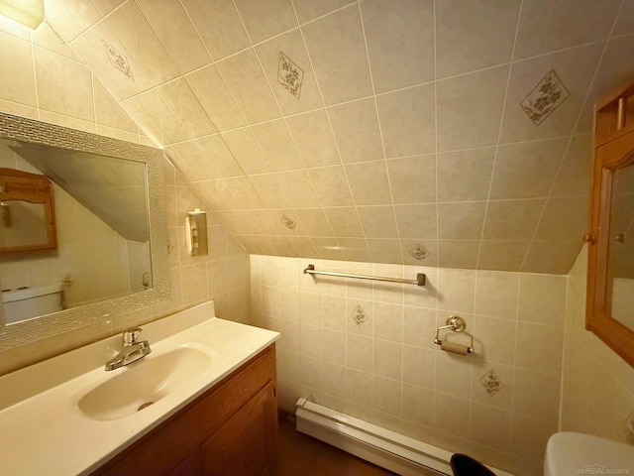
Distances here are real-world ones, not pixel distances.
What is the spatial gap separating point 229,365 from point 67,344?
0.58m

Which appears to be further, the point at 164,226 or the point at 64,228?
the point at 164,226

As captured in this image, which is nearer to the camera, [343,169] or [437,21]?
[437,21]

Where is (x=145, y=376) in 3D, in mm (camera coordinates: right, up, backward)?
(-708, -569, -997)

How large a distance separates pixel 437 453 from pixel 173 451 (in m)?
1.25

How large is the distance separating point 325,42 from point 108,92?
914mm

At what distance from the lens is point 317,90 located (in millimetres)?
757

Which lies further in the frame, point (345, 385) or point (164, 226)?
point (345, 385)

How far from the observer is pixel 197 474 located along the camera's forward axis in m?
0.82

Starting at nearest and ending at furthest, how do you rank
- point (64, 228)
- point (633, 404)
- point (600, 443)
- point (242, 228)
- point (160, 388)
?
point (600, 443) < point (633, 404) < point (64, 228) < point (160, 388) < point (242, 228)

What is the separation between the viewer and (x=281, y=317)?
5.57 feet

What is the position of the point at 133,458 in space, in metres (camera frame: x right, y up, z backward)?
(-0.49, -0.59, -0.64)

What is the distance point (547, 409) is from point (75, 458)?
1695 mm

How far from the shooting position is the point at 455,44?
59 cm

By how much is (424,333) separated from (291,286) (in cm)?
84

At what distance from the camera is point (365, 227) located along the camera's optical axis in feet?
3.85

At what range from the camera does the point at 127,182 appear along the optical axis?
3.43 ft

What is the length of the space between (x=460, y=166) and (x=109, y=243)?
1367mm

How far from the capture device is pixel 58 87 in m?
0.84

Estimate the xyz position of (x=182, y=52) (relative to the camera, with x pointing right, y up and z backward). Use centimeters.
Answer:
(-43, 59, -77)

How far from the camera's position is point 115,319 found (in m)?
1.01

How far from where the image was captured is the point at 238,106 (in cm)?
87

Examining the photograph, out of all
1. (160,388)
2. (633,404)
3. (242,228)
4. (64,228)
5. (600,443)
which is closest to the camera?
(600,443)
